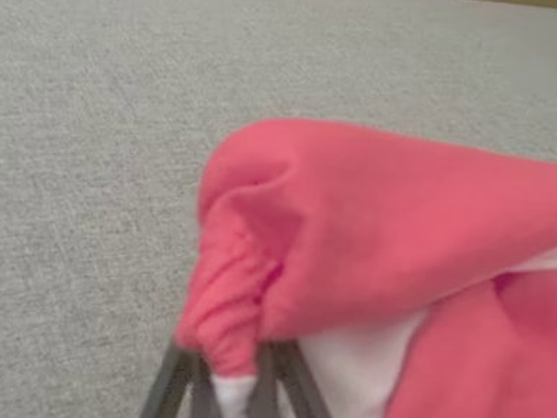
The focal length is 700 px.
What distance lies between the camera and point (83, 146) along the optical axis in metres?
0.215

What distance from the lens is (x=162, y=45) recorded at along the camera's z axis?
283mm

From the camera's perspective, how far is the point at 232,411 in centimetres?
8.2

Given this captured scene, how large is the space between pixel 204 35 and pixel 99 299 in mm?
162

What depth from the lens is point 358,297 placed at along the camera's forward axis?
0.320ft

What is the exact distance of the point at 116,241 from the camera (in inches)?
7.48

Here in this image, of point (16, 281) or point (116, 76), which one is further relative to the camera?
point (116, 76)

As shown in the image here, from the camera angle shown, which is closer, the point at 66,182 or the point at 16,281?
the point at 16,281

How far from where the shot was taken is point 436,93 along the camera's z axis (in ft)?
1.058

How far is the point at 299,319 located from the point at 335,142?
27 mm

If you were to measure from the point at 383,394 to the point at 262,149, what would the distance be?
0.039 metres

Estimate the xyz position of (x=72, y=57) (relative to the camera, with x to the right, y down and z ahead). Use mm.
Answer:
(-75, -55, 254)

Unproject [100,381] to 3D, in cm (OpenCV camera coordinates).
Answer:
(-4.1, 4.0, 15.7)

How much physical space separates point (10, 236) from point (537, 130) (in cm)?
24.1

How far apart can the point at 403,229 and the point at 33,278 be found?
0.106m

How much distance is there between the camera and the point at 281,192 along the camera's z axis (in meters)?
0.094

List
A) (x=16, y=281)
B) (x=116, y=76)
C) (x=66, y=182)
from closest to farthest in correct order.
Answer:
(x=16, y=281) → (x=66, y=182) → (x=116, y=76)

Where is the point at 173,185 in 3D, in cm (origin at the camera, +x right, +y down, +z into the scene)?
(-3.2, -0.7, 21.5)

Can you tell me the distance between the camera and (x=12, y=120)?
21.5 cm

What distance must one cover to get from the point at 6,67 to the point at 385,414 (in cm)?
19.2

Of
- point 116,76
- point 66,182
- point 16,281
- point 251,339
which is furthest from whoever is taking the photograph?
point 116,76

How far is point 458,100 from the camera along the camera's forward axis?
1.057 feet
